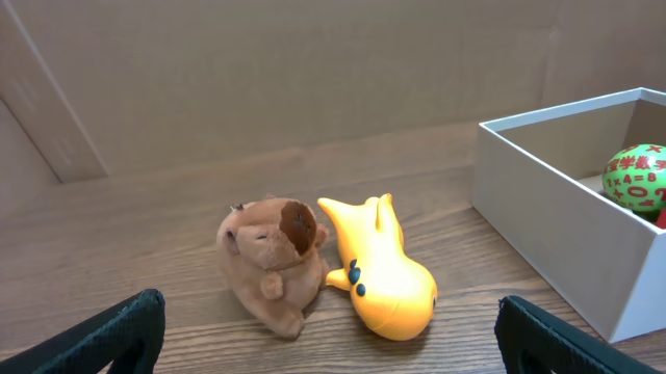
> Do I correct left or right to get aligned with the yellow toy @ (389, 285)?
I'm going with right.
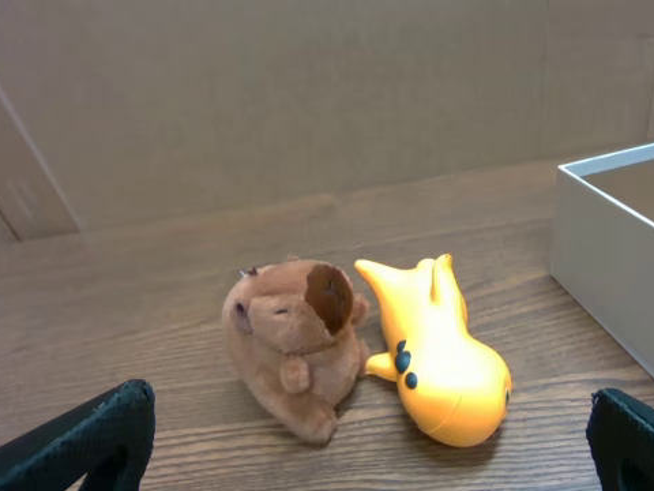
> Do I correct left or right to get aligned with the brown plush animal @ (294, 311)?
I'm going with left.
